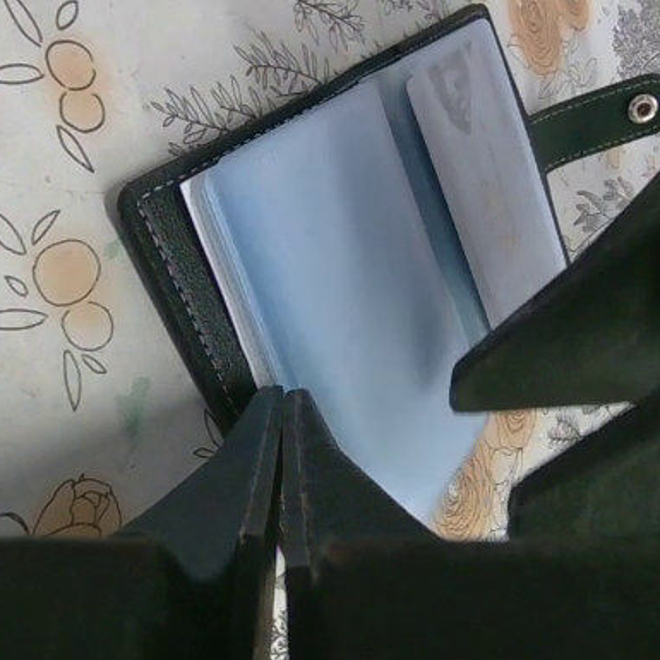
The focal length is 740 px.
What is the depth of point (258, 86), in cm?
16.1
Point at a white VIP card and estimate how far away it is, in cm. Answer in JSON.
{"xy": [460, 88], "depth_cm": 20.0}
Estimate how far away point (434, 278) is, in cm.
18.8
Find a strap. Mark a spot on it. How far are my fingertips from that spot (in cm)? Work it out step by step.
Where the fingertips would meet: at (284, 402), depth ≈ 14.9 cm
Strap: at (621, 112), depth ≈ 23.7 cm
Ahead = object depth - fingertip depth = 23.7 - 14.9 = 8.8 cm
Right of the fingertips ≈ 10.8 cm
Down from the fingertips ≈ -8.3 cm
Straight-line distance = √(ahead² + right² + down²) = √(8.8² + 10.8² + (-8.3)²) = 16.2 cm
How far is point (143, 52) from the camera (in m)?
0.140
